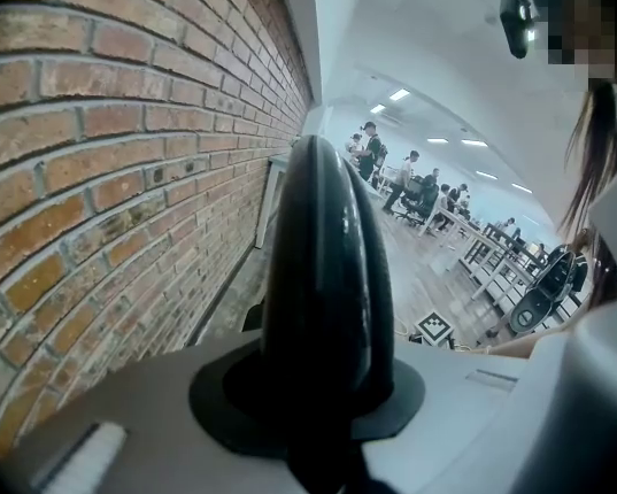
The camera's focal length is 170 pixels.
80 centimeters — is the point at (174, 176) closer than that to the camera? yes
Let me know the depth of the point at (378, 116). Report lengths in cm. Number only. 392.7
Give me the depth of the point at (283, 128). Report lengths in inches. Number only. 42.9
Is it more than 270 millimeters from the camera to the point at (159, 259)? yes
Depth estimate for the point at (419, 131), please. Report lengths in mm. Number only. 3575
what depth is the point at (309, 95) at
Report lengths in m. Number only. 1.505
